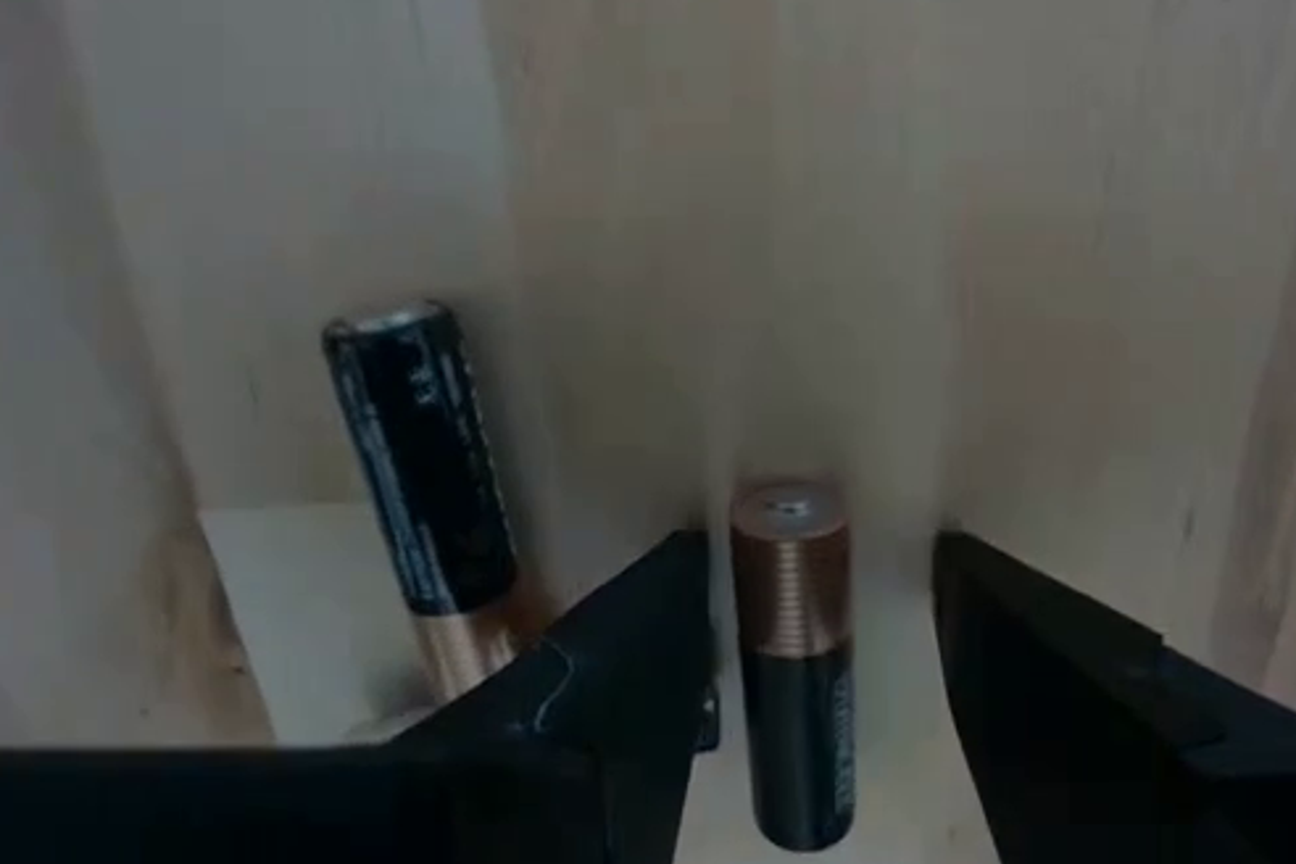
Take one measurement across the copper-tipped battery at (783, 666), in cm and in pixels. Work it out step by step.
Real span ≈ 1.2 cm
Opposite edges: (744, 669), (850, 662)
Apparent span = √((850 - 744)² + (669 - 662)²) = 106 px
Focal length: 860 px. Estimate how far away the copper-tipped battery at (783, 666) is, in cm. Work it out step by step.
Distance from the camera = focal length × real span / apparent span = 860 × 1.2 / 106 = 9.7 cm
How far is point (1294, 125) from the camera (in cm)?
8.6
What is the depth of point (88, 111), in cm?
8.7
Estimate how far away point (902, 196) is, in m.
0.089
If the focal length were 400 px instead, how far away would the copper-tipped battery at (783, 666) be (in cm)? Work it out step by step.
Distance from the camera = focal length × real span / apparent span = 400 × 1.2 / 106 = 4.5 cm
